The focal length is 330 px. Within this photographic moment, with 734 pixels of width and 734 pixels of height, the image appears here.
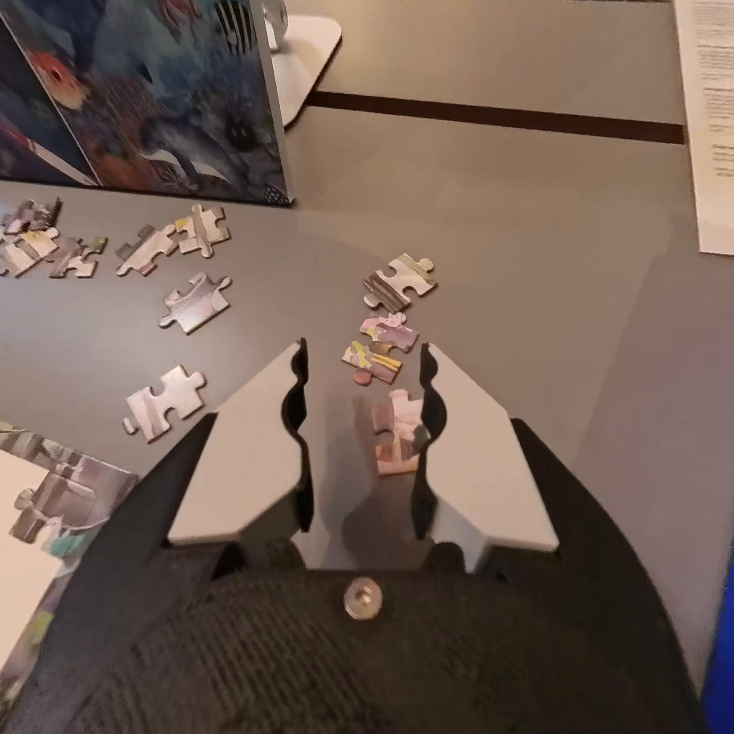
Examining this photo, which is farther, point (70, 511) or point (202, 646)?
point (70, 511)

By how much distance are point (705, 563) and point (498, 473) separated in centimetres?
13.6

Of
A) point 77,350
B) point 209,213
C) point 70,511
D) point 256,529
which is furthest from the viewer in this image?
point 209,213

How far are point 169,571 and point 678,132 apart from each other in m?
0.36

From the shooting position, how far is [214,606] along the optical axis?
4.8 cm

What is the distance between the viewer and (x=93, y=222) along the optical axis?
239 mm

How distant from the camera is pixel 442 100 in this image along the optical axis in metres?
0.26

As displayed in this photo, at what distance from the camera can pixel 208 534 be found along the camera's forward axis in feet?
0.20

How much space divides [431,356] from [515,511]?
0.06 m

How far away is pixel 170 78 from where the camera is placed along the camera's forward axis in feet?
0.61

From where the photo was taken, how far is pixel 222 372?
184 millimetres

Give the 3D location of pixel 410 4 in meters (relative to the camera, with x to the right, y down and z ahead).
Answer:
(0.041, -0.345, 0.319)

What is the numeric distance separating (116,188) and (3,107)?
7.0cm

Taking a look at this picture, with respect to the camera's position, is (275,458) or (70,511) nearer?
(275,458)

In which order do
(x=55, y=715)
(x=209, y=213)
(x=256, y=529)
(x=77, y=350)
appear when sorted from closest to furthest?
1. (x=55, y=715)
2. (x=256, y=529)
3. (x=77, y=350)
4. (x=209, y=213)

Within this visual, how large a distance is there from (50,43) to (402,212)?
22.0cm

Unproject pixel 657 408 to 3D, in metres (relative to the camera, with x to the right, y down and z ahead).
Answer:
(0.141, 0.021, 0.158)

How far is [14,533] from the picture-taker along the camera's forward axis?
15.8 cm

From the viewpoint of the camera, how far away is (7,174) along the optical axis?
25.9 cm

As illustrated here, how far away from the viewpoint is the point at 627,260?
191 millimetres

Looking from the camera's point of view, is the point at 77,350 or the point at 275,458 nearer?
the point at 275,458

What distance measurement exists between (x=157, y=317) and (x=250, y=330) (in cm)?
6.2

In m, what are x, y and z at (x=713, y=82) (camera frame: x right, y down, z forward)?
(0.248, -0.203, 0.240)
